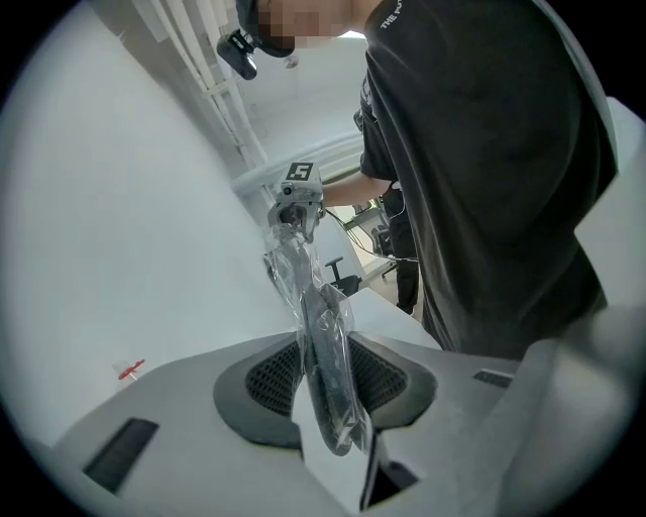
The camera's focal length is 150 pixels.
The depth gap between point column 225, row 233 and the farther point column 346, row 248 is 4ft.
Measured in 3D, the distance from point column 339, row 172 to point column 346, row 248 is 4ft.
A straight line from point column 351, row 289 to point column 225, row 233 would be 4ft long.
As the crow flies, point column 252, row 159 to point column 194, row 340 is 8ft.
